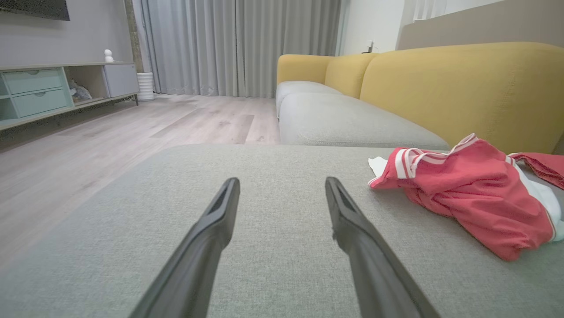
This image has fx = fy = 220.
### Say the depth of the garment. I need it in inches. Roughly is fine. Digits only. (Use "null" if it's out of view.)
10

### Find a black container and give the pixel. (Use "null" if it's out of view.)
null

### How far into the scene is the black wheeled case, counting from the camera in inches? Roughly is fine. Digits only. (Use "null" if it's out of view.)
null

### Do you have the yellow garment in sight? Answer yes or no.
No

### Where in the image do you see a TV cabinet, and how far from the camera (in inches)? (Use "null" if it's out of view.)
(x=53, y=88), 60 in

